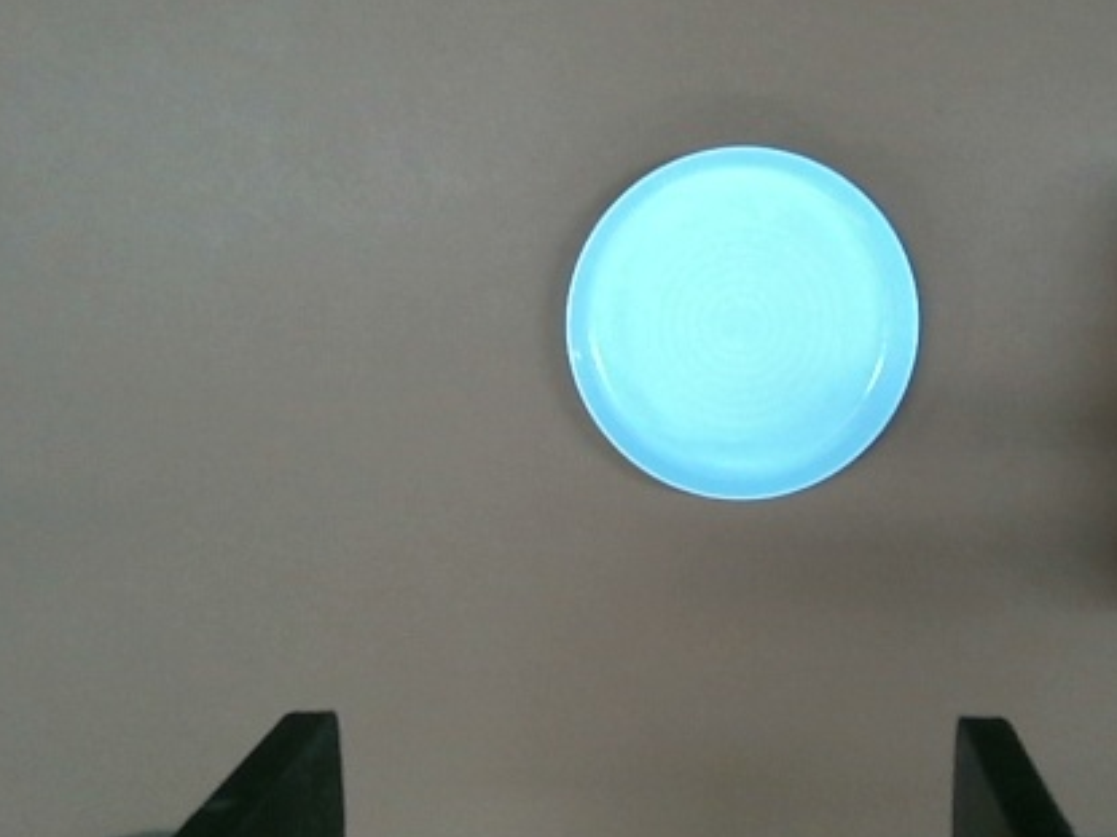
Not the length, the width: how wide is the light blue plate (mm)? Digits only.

185

